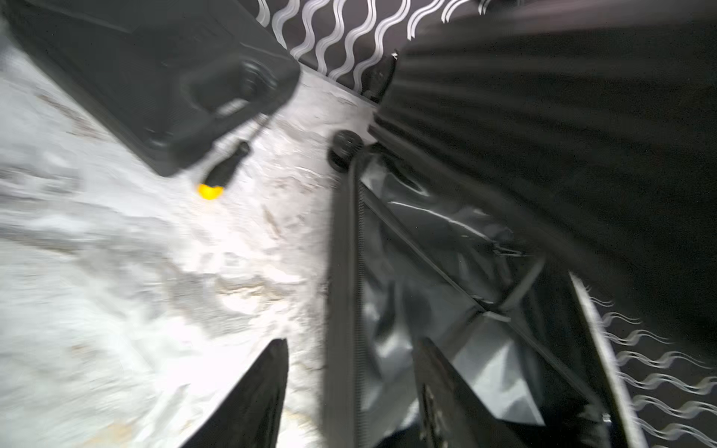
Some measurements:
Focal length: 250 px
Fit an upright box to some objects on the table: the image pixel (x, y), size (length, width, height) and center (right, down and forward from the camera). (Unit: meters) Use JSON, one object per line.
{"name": "black yellow screwdriver", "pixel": [214, 184], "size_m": [0.125, 0.022, 0.023], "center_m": [-0.156, -0.077, 0.316]}

